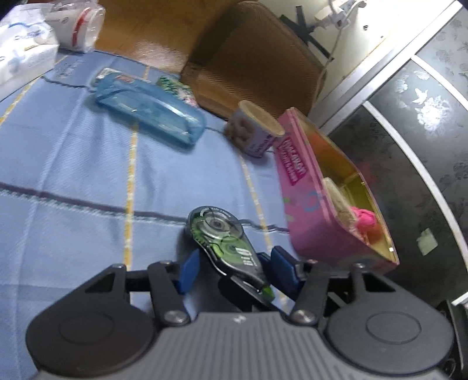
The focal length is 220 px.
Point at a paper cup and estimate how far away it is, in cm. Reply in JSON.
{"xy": [252, 129], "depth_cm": 30.3}
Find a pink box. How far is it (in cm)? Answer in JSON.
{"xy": [304, 152], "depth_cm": 31.2}
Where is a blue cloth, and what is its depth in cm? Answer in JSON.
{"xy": [65, 149], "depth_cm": 13.9}
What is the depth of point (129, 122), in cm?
20.8
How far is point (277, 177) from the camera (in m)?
0.342
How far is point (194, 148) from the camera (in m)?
0.254
